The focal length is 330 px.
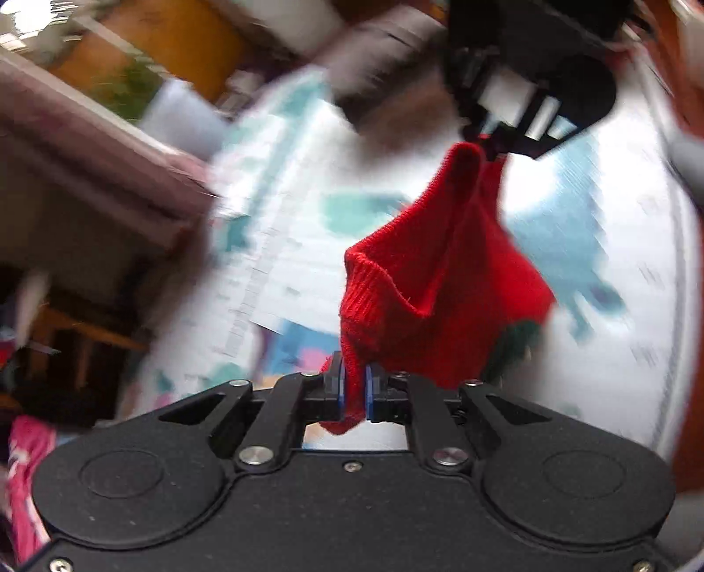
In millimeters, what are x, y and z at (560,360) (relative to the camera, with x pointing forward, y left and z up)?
(320, -242, -90)

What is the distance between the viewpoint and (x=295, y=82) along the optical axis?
3.371 ft

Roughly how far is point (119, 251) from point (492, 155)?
1425 millimetres

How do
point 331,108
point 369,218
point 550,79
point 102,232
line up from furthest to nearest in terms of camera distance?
point 102,232 → point 331,108 → point 369,218 → point 550,79

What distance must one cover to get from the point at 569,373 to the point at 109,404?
1.490m

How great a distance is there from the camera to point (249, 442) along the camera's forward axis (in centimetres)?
6.3

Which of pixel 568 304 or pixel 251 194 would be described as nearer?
pixel 568 304

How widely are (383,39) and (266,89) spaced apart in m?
0.917

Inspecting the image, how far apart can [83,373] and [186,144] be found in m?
0.949

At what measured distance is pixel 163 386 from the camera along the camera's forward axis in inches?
31.93

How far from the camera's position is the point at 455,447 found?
0.202ft

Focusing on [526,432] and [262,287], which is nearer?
[526,432]

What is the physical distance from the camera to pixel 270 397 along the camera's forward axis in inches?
3.38

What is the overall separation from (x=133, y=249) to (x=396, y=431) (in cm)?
127.2

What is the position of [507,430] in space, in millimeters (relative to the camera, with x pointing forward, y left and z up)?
(65, -36, -34)

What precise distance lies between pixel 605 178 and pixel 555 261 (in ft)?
0.520

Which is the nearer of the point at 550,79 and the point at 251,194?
the point at 550,79

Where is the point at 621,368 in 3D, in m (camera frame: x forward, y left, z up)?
(0.270, -0.306, -0.098)

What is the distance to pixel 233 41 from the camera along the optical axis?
132.0 centimetres

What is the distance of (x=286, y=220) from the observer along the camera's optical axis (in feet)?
2.353

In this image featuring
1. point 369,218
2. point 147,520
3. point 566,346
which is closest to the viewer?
point 147,520

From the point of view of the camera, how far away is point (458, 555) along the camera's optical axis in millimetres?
35

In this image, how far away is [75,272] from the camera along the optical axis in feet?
3.250
